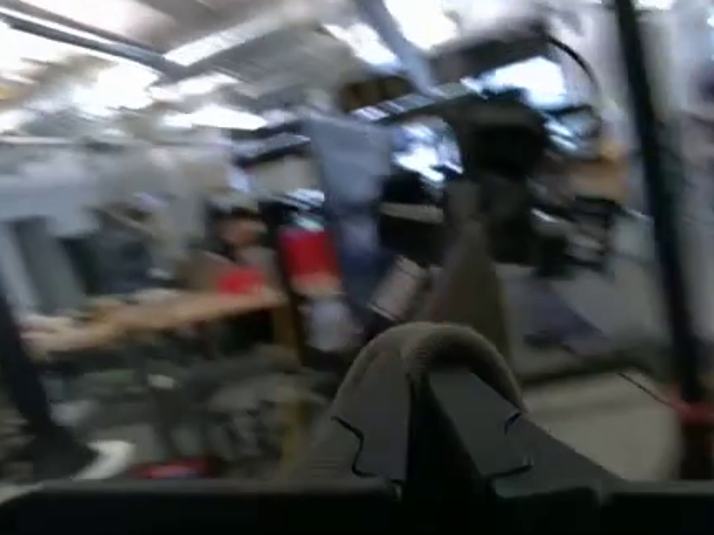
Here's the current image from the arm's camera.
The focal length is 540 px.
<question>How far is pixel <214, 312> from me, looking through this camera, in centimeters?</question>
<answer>266.9 cm</answer>
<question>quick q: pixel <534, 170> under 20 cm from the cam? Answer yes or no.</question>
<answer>no</answer>
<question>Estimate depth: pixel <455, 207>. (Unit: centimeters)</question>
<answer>40.6 cm</answer>
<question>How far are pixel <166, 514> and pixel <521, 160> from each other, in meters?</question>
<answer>0.426 m</answer>
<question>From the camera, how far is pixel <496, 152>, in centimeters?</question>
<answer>42.7 cm</answer>
